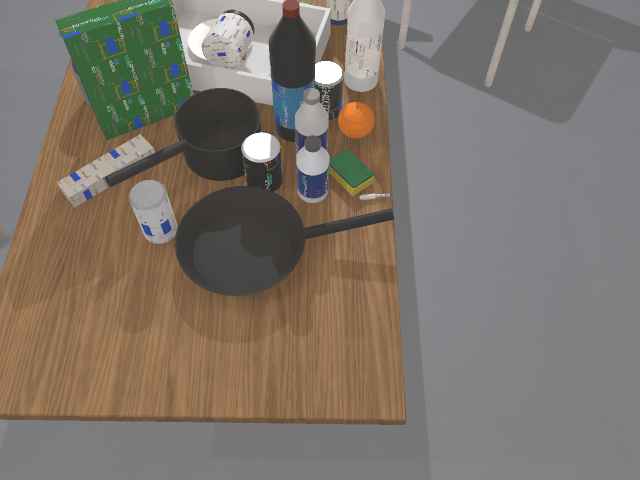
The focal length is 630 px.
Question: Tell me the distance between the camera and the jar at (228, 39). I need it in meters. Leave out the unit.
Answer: 1.32

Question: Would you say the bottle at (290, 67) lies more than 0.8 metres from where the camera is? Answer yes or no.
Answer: Yes

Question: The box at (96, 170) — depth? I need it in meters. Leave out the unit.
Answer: 1.25

